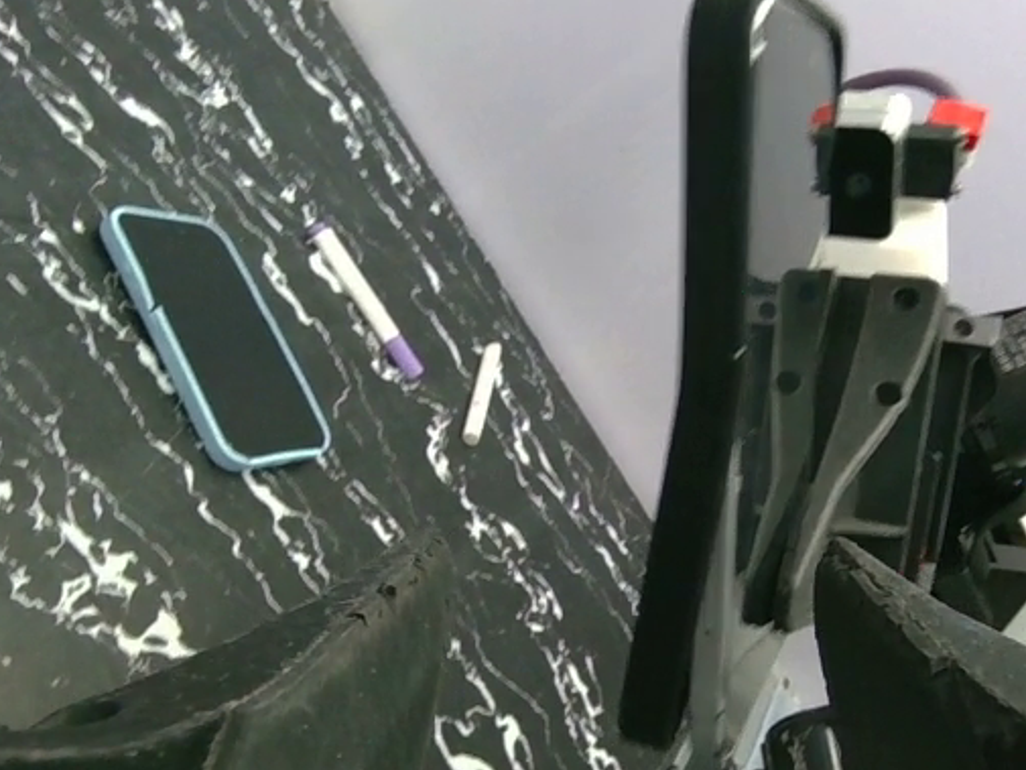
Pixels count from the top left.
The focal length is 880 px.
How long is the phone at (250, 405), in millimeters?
Approximately 155 mm

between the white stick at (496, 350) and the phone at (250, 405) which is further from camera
The white stick

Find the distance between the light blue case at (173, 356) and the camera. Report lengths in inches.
Approximately 16.8 in

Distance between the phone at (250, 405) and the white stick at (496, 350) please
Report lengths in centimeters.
Approximately 28.1 cm

